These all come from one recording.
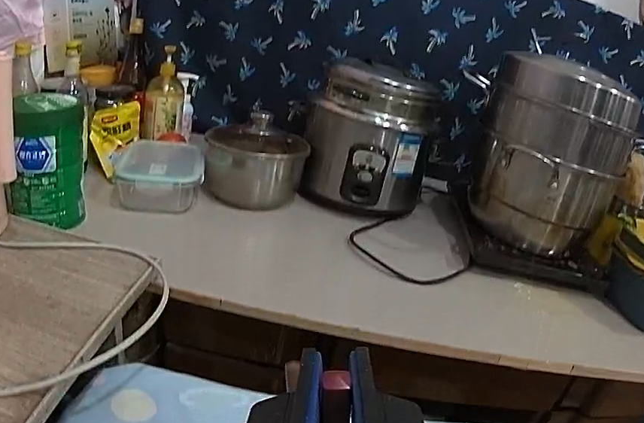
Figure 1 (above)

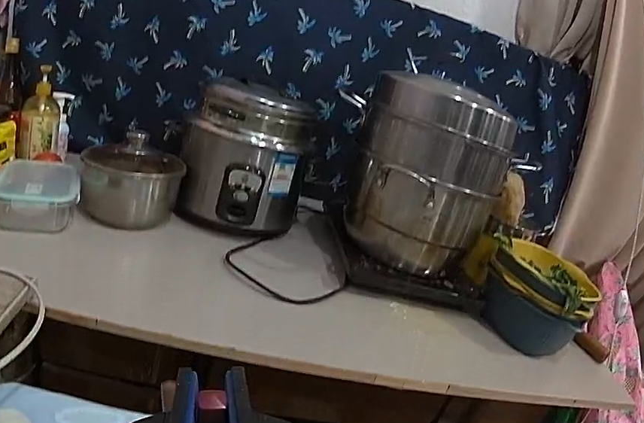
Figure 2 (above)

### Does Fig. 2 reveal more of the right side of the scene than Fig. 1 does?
yes

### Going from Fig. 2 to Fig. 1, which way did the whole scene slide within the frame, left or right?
right

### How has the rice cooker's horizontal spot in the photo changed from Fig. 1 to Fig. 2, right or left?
left

